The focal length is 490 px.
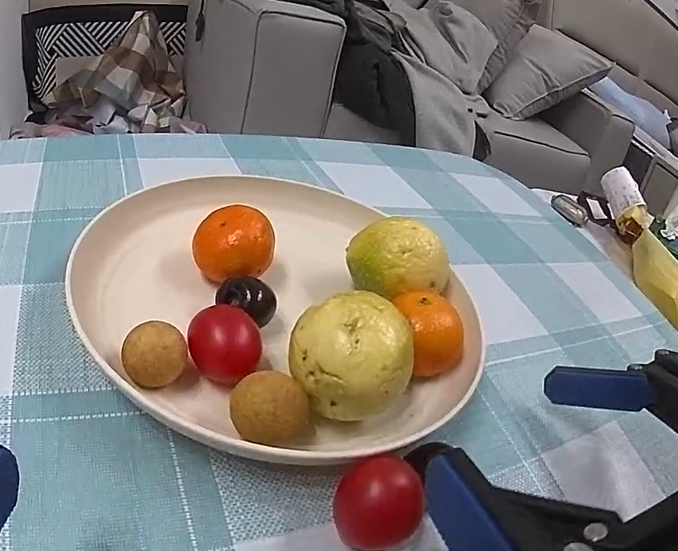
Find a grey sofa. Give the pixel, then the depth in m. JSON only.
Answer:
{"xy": [532, 149], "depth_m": 1.280}

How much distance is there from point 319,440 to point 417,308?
0.235 ft

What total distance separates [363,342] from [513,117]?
1.439 metres

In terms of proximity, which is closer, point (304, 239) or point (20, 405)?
point (20, 405)

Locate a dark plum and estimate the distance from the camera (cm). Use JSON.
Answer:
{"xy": [246, 300], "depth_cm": 20.4}

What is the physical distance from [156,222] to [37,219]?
0.259ft

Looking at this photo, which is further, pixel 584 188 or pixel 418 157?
pixel 584 188

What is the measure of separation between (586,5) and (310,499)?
7.911 ft

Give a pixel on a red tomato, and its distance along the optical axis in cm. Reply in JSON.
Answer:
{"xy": [225, 343], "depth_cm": 17.7}

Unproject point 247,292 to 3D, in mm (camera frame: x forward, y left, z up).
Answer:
(206, 39, -7)

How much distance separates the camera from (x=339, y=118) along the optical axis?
1.006m

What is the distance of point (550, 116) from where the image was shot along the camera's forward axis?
5.111 ft

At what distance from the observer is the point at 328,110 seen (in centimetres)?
98.3

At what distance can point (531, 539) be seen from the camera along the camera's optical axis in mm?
76

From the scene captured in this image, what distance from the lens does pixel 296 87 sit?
3.003 ft

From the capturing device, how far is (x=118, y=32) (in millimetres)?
1278

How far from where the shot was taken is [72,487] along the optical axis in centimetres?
13.6

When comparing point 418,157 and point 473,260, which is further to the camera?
point 418,157

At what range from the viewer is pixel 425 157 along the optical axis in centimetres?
50.8

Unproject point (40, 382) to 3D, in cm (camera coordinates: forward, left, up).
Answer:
(16.6, 11.8, -4.3)
